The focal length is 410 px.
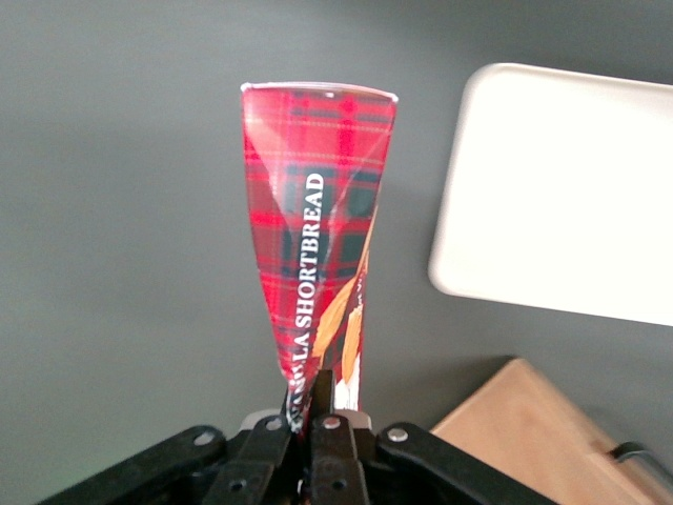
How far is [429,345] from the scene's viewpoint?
53.9 centimetres

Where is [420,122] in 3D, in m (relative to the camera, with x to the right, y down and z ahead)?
(0.090, -0.151, 0.455)

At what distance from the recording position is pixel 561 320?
1.694ft

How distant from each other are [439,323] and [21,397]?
0.623m

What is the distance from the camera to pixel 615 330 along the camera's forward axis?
0.516 metres

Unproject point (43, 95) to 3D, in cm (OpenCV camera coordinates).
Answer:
(-34.4, -18.9, 47.2)

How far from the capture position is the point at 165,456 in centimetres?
10.1

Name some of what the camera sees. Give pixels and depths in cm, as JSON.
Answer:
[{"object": "box", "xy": [315, 221], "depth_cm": 10.6}, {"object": "tray", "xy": [556, 189], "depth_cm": 46.6}]

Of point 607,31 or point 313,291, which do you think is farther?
point 607,31

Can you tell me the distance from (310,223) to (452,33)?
1.357 ft

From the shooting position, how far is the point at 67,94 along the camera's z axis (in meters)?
0.469

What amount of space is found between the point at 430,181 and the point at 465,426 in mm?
320

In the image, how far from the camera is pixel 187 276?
0.530 m

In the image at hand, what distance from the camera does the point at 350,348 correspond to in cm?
16.2

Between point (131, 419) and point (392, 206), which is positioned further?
point (131, 419)

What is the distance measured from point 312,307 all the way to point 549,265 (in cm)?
46.3

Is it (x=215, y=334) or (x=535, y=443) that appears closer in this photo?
(x=535, y=443)

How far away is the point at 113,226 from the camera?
1.694ft
